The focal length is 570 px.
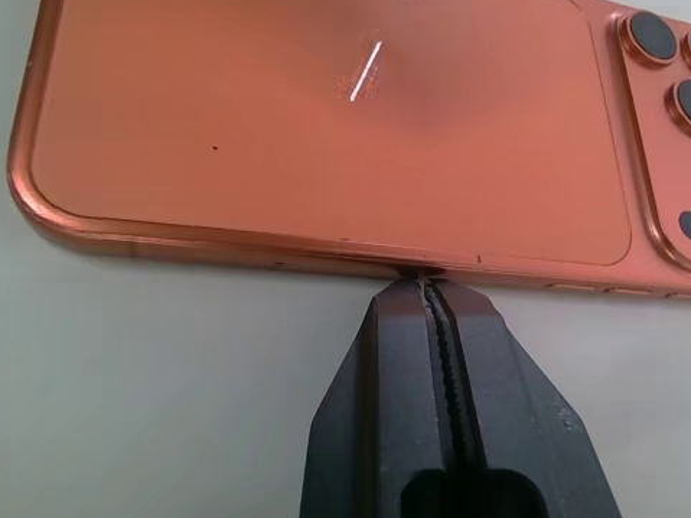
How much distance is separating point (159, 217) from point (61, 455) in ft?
0.12

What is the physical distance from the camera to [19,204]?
0.09m

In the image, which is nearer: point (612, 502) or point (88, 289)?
point (612, 502)

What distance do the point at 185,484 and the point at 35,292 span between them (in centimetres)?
3.7

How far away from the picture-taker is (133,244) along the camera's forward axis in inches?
3.48

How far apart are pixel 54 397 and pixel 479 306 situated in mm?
63

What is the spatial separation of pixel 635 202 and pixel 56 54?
112 mm

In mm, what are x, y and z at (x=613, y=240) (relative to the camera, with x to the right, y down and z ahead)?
(53, -4, 111)

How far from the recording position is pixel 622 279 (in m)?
0.11

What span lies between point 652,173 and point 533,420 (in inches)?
3.31

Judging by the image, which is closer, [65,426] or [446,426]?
[446,426]

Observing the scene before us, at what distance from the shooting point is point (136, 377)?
0.286 feet

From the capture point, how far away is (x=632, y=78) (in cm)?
12.8

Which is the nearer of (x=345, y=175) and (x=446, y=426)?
(x=446, y=426)

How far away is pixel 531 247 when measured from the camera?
4.07 inches

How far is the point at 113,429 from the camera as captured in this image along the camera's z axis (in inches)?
3.33

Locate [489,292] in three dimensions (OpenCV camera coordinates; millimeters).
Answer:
(26, 6, 103)

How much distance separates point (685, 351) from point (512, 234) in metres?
0.05

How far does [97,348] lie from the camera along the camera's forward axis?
0.285 ft

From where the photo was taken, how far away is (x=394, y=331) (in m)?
0.07

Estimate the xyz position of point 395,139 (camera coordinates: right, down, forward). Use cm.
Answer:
(0.9, -2.2, 10.2)
